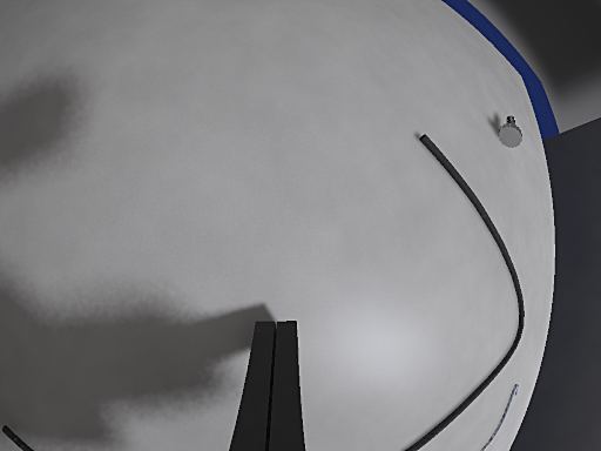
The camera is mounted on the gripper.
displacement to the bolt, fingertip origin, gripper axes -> Right 7.8 inches, up 3.0 inches, forward 4.5 inches.
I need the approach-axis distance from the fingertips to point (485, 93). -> Roughly 6.2 inches.
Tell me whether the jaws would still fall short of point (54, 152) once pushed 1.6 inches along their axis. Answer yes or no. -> No.
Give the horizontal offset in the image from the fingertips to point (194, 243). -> Left 1.2 inches.
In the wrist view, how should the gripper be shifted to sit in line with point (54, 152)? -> Left 4.1 inches, up 2.9 inches.
